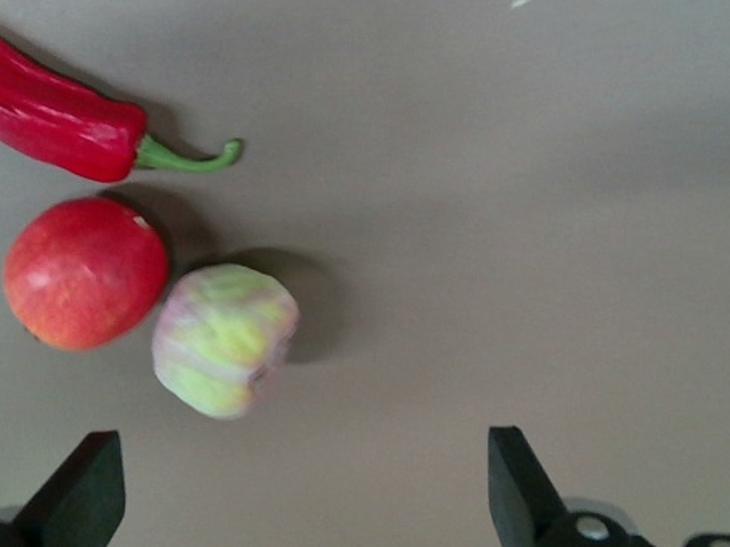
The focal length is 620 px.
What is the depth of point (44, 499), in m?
0.117
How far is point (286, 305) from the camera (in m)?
0.323
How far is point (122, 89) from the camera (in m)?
0.314
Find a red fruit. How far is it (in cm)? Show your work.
Pixel: (89, 267)
Edges: (25, 324), (145, 220)
Span in pixels = sqrt((145 - 25)^2 + (324 - 220)^2) = 159 px
True span ≈ 7.5 cm
Depth = focal length * true span / span in pixels = 620 * 7.5 / 159 = 29.2 cm
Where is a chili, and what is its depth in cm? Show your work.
Pixel: (77, 130)
Edges: (29, 156), (65, 77)
Span in pixels = sqrt((65 - 29)^2 + (156 - 77)^2) = 87 px
True span ≈ 4.2 cm
Depth = focal length * true span / span in pixels = 620 * 4.2 / 87 = 29.9 cm
